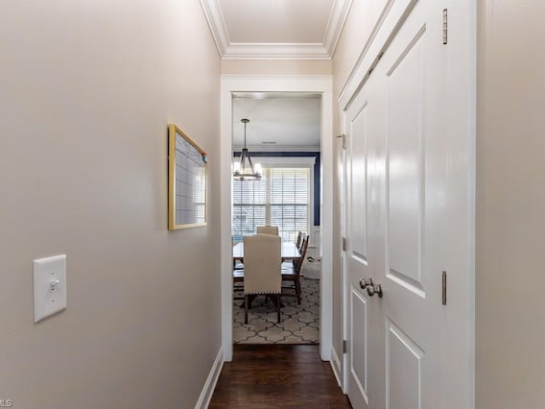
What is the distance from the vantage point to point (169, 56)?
1354 millimetres

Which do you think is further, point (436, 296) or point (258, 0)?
point (258, 0)

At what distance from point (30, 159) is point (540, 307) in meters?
1.02

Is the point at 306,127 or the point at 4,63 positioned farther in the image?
the point at 306,127

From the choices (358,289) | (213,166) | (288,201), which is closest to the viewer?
(358,289)

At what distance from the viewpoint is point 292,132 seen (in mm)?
5340

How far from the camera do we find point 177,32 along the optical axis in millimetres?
1463

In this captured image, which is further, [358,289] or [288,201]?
[288,201]

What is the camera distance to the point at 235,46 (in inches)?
99.5

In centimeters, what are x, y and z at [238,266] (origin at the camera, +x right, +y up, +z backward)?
(-54, -97, -473)

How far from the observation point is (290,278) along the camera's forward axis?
408cm

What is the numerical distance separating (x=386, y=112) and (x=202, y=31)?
1354 millimetres

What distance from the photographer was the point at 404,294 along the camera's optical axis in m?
1.15

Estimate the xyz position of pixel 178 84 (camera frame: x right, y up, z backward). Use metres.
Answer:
(-0.46, 0.59, -1.49)

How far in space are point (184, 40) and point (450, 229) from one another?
1.53m

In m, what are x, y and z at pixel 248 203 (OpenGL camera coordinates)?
(-0.52, 0.03, -6.66)

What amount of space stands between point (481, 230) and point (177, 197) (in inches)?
45.6

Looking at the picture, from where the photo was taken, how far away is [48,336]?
63 cm

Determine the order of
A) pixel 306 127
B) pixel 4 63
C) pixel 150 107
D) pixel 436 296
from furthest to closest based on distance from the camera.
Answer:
pixel 306 127 → pixel 150 107 → pixel 436 296 → pixel 4 63

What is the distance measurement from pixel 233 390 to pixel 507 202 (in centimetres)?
213

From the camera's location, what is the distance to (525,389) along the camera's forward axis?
607 millimetres

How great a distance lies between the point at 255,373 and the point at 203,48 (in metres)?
2.40

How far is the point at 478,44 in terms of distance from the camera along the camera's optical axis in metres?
0.73
